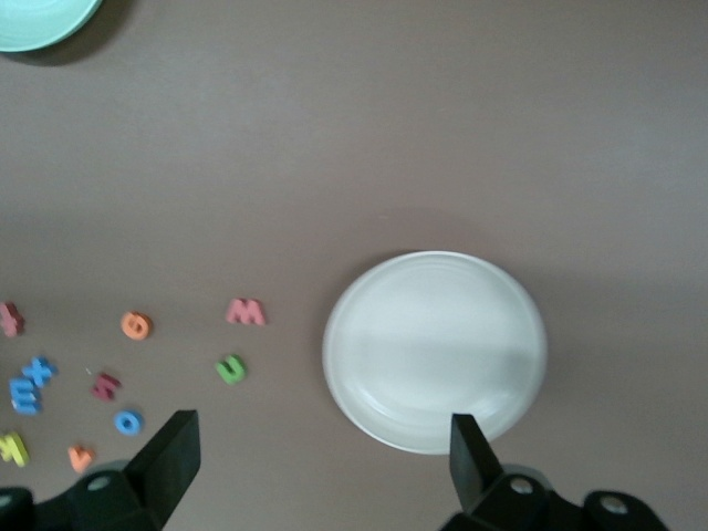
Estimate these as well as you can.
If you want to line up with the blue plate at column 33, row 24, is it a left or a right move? left
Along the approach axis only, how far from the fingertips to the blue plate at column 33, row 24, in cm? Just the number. 24.0
